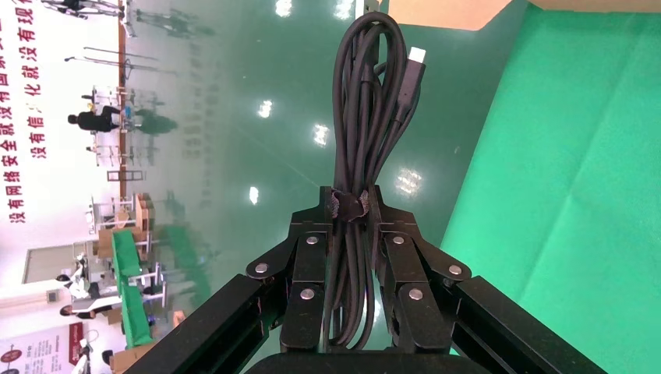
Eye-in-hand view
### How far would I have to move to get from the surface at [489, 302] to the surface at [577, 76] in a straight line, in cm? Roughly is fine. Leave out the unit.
33

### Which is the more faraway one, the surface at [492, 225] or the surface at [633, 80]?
surface at [492, 225]

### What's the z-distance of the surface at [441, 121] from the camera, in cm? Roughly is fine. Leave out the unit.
43

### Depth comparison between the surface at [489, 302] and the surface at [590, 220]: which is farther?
surface at [590, 220]

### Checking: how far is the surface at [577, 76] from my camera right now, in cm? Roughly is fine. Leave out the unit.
32

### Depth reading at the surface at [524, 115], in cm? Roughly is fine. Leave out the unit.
36

